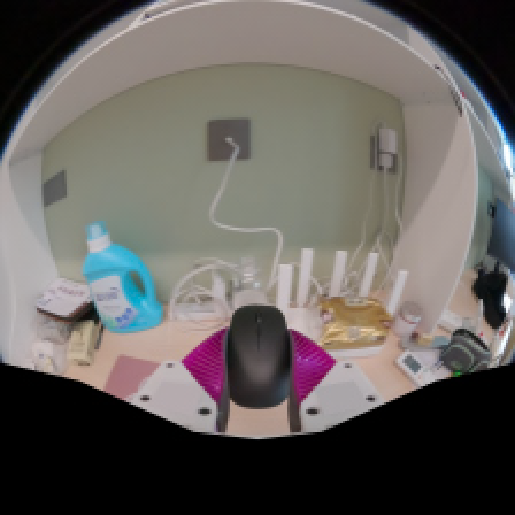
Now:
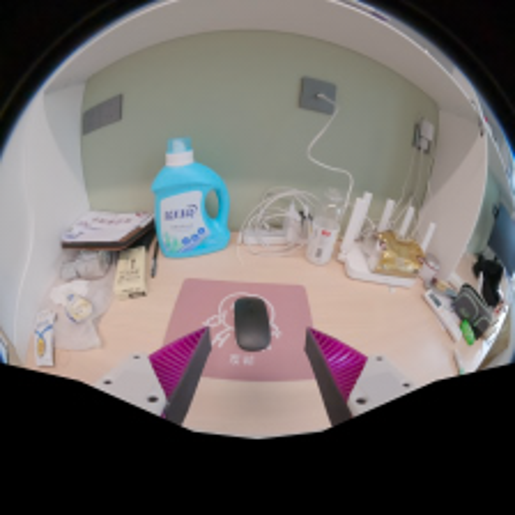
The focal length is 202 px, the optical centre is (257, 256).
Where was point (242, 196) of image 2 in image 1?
[171, 270]
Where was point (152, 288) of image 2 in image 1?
[95, 359]
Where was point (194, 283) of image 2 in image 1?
[124, 361]
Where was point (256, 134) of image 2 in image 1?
[170, 203]
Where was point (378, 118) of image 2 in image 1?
[314, 145]
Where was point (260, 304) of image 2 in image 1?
hidden
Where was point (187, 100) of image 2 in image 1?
[107, 175]
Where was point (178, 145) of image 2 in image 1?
[95, 231]
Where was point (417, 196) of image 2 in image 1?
[387, 231]
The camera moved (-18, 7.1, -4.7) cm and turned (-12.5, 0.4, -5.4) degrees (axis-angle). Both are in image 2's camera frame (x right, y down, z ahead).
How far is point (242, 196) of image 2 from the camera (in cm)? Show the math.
In image 1: (171, 270)
Lens distortion: too large to triangulate
Depth by eye: about 52.2 cm
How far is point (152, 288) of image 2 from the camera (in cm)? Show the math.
In image 1: (95, 359)
Lens distortion: too large to triangulate
Depth by eye: about 38.7 cm
